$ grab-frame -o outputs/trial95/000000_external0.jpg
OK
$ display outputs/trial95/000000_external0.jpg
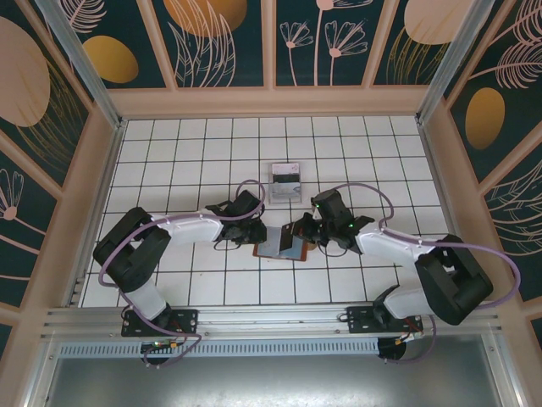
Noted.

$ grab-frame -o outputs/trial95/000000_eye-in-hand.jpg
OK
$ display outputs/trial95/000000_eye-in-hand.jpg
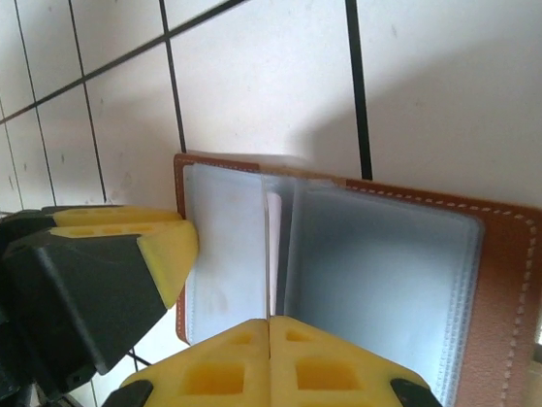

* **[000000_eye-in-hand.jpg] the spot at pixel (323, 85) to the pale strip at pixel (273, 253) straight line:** 2.7 inches
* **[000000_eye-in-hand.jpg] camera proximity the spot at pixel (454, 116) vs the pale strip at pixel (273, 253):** The spot at pixel (454, 116)
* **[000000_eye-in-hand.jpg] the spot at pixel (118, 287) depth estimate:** 5.9 inches
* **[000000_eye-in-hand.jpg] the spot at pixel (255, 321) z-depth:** 3.4 inches
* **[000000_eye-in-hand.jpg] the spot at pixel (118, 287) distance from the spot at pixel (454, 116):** 5.2 inches
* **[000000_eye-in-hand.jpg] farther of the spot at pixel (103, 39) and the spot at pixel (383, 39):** The spot at pixel (103, 39)
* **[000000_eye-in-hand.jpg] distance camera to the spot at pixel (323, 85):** 5.3 inches
